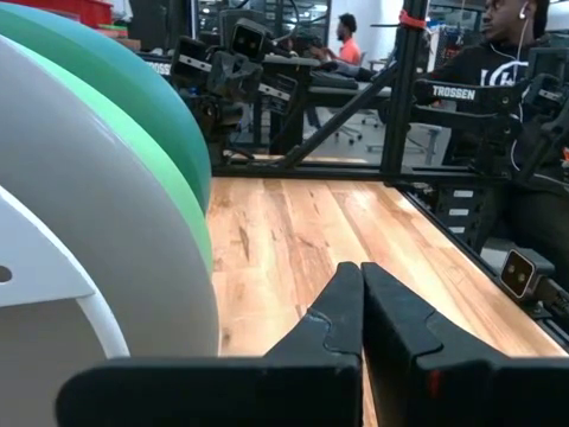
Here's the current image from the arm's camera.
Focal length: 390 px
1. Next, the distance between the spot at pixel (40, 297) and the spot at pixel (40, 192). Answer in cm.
2.7 centimetres.
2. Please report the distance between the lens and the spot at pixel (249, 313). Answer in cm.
38.0 centimetres.
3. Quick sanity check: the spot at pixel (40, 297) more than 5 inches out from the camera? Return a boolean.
False
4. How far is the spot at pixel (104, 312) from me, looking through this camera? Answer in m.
0.100 metres.
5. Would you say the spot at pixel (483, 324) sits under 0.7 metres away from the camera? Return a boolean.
True
